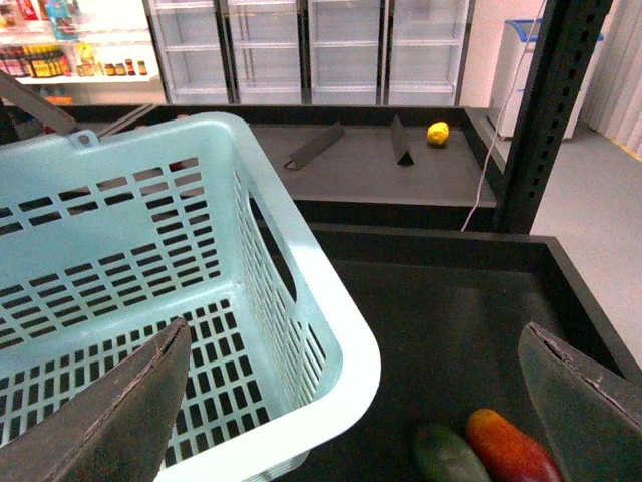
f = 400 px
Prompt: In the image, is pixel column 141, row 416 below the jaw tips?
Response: Yes.

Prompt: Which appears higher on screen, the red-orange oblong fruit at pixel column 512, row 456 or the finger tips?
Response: The finger tips.

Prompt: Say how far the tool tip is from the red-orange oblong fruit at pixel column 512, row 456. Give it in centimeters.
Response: 43.1 cm.

